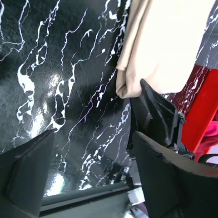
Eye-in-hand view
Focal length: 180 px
The red bin at pixel column 211, row 102 is at a depth of 24.0 in.
From the lens, the point at column 75, row 149 is about 11.8 in away.
The point at column 16, row 11 is at a depth of 6.4 in.
The camera's distance to the point at column 107, row 193 comes out to 18.1 in.
The point at column 71, row 195 has a depth from the camera of 13.5 in.
In the comparison between the point at column 194, row 142 and the point at column 17, row 33, the closer to the camera is the point at column 17, row 33.
